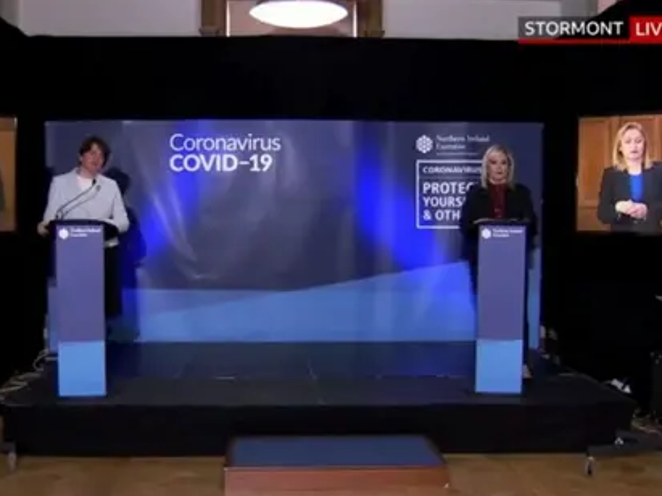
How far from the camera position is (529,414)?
4374 mm

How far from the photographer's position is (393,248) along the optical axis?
19.8 feet

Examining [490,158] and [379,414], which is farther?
[490,158]

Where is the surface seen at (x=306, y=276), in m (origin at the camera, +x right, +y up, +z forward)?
(-0.18, -0.20, 6.02)

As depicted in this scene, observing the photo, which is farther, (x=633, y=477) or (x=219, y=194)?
(x=219, y=194)

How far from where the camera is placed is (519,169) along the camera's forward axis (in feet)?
19.7

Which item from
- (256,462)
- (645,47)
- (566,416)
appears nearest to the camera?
(256,462)

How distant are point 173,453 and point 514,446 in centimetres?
180

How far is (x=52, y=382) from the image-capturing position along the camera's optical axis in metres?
4.77

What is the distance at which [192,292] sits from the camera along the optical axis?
19.7 ft

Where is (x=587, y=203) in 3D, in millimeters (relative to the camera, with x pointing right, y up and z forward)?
(1337, 231, 4368)

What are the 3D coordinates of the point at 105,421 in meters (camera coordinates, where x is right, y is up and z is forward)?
(-1.16, -0.89, 4.21)

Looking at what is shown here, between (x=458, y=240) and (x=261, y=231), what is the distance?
1431mm

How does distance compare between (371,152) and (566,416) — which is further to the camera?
(371,152)

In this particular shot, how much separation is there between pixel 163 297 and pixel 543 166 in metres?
2.90

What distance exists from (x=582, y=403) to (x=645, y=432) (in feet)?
1.42

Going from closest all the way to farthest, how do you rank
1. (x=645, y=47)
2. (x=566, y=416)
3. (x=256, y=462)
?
(x=256, y=462), (x=566, y=416), (x=645, y=47)

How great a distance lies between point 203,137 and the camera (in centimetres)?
597

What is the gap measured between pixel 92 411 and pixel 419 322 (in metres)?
2.65

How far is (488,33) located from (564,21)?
0.91 m

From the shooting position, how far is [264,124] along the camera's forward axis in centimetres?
600

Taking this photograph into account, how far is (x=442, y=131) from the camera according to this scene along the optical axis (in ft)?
19.7

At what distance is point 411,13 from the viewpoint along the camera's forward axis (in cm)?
667
